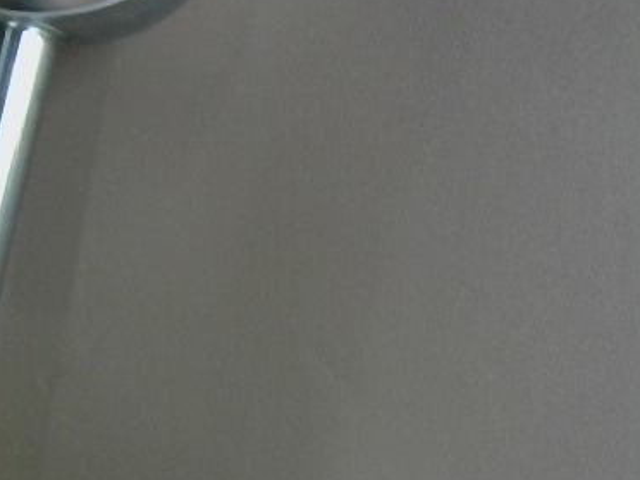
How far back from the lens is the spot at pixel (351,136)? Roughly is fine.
0.24 metres
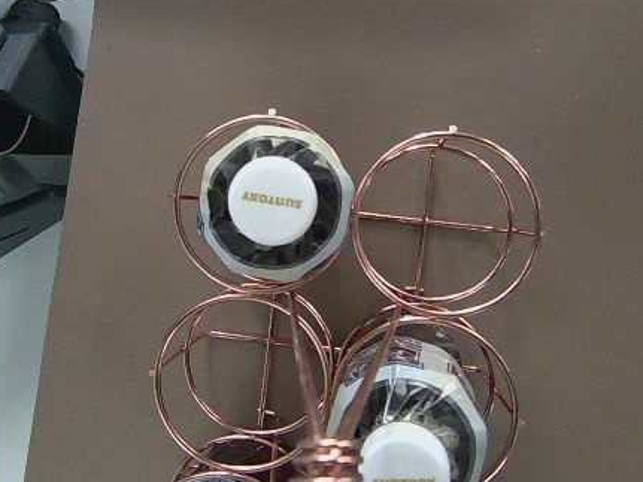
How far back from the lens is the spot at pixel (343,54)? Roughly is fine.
0.44 metres
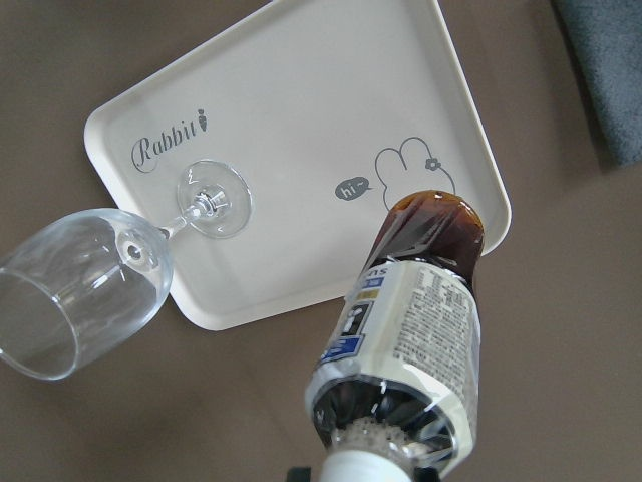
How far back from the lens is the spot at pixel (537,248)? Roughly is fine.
0.34 metres
